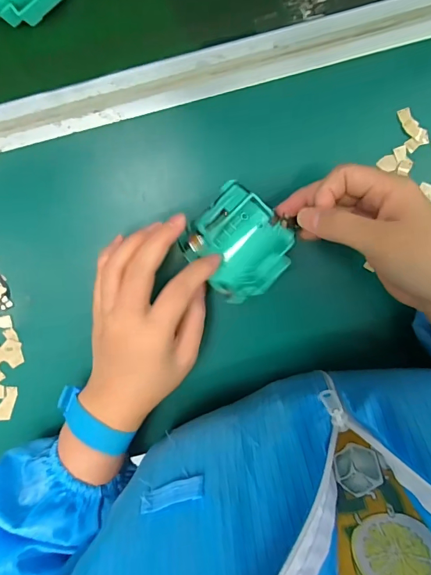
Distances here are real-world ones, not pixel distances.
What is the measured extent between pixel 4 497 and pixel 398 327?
0.357m

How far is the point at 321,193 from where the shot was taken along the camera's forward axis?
0.923 feet

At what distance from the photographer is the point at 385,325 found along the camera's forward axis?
0.373 metres

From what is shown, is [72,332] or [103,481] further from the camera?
[72,332]

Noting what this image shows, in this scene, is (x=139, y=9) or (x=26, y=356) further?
(x=26, y=356)

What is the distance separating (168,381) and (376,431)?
0.147 metres

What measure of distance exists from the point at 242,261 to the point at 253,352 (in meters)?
0.123

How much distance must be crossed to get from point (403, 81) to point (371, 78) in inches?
1.05

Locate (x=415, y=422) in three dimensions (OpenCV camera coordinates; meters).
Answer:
(0.115, 0.078, 0.232)

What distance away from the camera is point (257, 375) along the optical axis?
0.406 m

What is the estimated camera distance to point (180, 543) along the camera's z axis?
0.222 metres

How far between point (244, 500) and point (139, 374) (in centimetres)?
10.9

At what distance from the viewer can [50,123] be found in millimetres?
320

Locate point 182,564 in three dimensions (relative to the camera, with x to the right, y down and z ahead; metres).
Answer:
(-0.017, 0.143, 0.213)

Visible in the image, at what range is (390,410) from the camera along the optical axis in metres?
0.241

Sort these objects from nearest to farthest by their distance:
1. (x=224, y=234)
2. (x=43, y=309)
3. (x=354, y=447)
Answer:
1. (x=354, y=447)
2. (x=224, y=234)
3. (x=43, y=309)

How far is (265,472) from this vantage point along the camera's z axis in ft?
0.787

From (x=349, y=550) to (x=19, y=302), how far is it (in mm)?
309

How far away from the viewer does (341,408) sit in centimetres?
24.3

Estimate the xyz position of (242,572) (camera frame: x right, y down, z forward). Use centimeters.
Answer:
(1.3, 13.8, 19.9)

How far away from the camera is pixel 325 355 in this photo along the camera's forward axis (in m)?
0.400

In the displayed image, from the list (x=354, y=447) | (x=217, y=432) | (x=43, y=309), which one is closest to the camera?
(x=354, y=447)

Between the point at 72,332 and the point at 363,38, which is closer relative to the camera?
the point at 363,38
